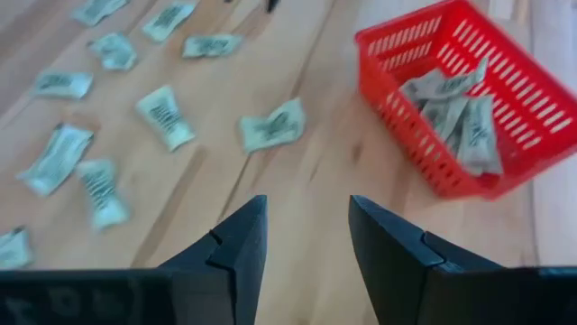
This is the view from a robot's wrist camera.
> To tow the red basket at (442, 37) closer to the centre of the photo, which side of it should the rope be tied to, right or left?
Left.
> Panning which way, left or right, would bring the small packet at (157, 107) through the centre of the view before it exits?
Left.
